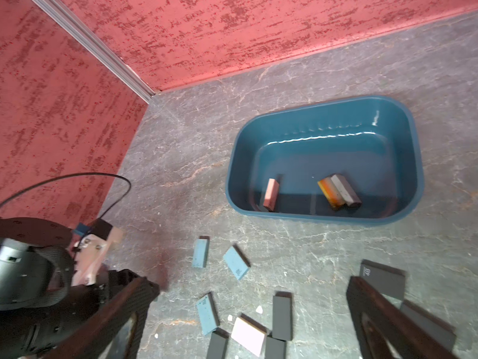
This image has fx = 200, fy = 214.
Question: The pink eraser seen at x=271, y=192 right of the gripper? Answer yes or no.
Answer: Yes.

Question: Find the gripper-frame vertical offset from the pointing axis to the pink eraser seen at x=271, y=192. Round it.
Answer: Down: 8 cm.

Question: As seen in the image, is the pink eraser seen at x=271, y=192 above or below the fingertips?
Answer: Above.

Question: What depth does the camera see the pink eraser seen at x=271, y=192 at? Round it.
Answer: 32 cm.

